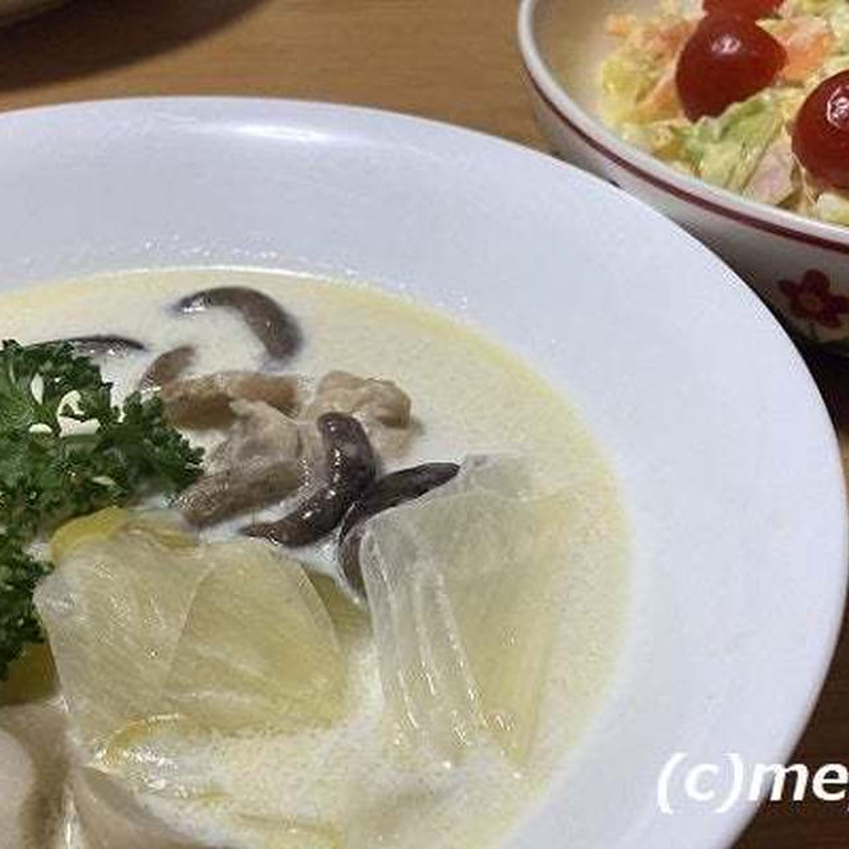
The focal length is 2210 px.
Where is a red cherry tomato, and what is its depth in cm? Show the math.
Location: (726, 64)
Endpoints: (679, 97), (767, 32)
Apparent size = sqrt((767 - 679)^2 + (97 - 32)^2) = 109 px
Physical size: about 2.5 cm
Depth = focal length * physical size / apparent size = 2210 * 2.5 / 109 = 50.7 cm
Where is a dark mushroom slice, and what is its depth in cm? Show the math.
Location: (336, 488)
Endpoints: (288, 544), (364, 430)
Apparent size = sqrt((364 - 288)^2 + (544 - 430)^2) = 137 px
Physical size: about 2.6 cm
Depth = focal length * physical size / apparent size = 2210 * 2.6 / 137 = 41.9 cm
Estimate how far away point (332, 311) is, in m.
0.490
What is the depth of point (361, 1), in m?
0.634
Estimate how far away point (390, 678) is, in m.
0.389
